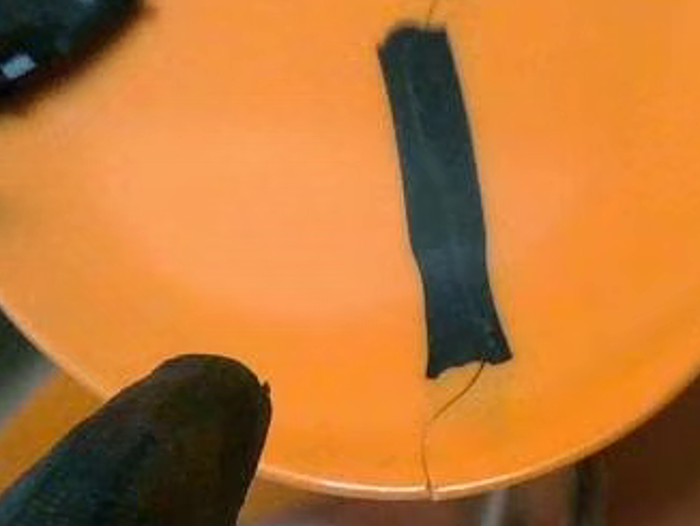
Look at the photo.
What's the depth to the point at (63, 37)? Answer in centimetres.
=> 23.8 cm
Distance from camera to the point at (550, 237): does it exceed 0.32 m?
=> no
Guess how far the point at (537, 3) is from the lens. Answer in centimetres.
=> 19.8 cm
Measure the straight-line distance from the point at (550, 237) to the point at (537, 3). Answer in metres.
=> 0.058 m
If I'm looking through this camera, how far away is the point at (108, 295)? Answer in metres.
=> 0.211 m
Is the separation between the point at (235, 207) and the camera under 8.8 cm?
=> no
